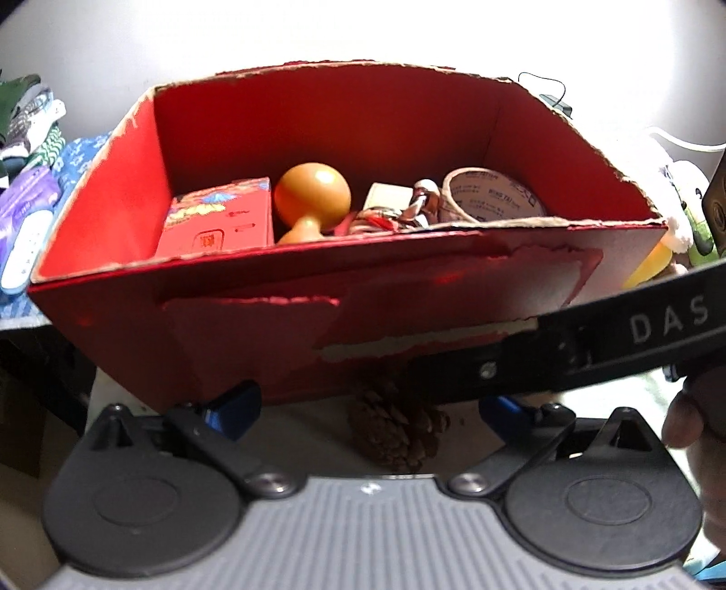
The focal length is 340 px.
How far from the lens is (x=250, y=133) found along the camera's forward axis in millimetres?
224

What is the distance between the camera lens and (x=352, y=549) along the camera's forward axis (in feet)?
0.138

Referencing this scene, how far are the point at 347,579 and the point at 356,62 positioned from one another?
0.272m

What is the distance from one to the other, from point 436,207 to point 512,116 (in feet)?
0.391

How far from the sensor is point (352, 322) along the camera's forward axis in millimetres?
125

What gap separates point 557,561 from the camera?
0.037 m

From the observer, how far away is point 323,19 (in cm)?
42.8

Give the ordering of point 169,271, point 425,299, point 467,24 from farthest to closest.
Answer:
point 467,24, point 425,299, point 169,271

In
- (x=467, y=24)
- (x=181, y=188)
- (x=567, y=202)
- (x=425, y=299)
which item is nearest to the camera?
(x=425, y=299)

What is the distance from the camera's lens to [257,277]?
0.306ft

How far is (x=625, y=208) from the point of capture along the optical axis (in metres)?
0.154

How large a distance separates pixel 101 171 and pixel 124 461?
14.6 cm

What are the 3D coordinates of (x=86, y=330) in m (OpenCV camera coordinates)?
(-0.109, 0.011, 0.093)

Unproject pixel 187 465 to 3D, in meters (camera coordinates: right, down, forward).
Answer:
(-0.040, 0.035, 0.058)

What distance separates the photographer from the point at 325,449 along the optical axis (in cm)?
17.6

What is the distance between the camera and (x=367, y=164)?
276mm

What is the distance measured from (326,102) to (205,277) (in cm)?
19.7

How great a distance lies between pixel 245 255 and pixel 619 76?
3.078ft

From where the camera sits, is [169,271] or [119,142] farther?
[119,142]

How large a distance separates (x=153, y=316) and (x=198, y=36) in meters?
0.609

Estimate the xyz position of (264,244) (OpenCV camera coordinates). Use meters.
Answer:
(-0.067, -0.035, 0.197)

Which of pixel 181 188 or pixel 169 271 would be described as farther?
pixel 181 188

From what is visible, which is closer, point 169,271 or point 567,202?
point 169,271
